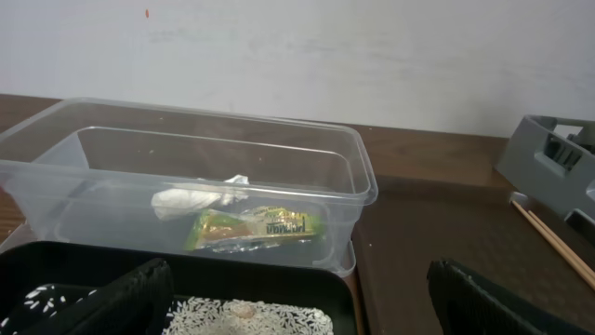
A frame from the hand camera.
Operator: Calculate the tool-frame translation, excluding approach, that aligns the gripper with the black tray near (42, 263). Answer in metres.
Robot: Left by 0.205 metres / down by 0.102 metres
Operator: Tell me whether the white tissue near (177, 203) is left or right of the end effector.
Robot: Left
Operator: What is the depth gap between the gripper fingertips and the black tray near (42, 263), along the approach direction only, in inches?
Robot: Roughly 4.3 inches
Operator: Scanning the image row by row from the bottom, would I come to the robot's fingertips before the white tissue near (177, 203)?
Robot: Yes
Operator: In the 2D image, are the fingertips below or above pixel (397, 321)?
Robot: Above
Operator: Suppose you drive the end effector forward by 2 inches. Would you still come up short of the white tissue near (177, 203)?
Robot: Yes
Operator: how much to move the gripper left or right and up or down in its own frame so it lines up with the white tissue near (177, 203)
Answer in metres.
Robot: Left by 0.102 metres / down by 0.065 metres
